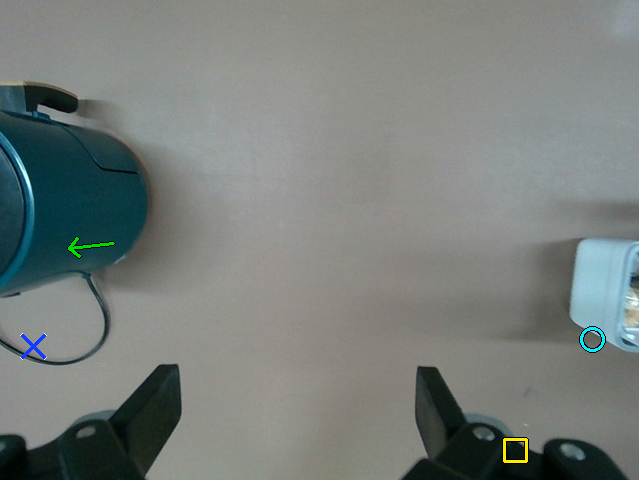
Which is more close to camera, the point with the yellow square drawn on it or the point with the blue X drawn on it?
the point with the yellow square drawn on it
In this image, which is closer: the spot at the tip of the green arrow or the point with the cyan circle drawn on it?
the spot at the tip of the green arrow
